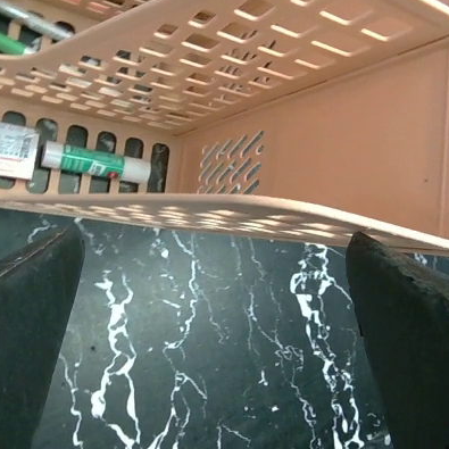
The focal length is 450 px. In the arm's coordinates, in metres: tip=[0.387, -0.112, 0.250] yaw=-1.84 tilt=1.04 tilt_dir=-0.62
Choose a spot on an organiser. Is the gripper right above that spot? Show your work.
Organiser: pixel (282, 53)
Where the gripper would land: (67, 221)
Offset right in the image ≈ 0.058 m
Offset up in the image ≈ 0.084 m
Image right, in the arm's axes = (cos(yaw), sin(yaw)) = (cos(-1.84), sin(-1.84)) = (-0.266, -0.964)
Image up, in the arm's axes = (-sin(yaw), cos(yaw)) = (0.964, -0.266)
Move = offset right * image right + offset up * image up = 0.058 * (-0.266, -0.964) + 0.084 * (0.964, -0.266) = (0.066, -0.078) m
Goal = tip + move = (0.387, -0.112) + (0.066, -0.078) = (0.453, -0.190) m
Length of the move = sqrt(0.066^2 + (-0.078)^2) = 0.102 m
Lined up (within 0.02 m)? 0.102 >= 0.02, so no
